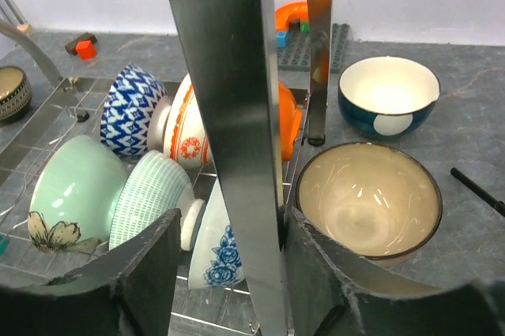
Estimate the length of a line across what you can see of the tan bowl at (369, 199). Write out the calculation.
Actual size: about 12.8 cm
Opposite edges: (310, 161), (432, 234)
Apparent size = sqrt((432 - 310)^2 + (234 - 161)^2) = 142 px
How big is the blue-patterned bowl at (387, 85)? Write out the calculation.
Actual size: about 11.2 cm
Opposite edges: (337, 97), (438, 97)
Apparent size = 438 - 337 = 101 px
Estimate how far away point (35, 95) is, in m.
0.624
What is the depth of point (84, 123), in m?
0.554
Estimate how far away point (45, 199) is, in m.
0.280
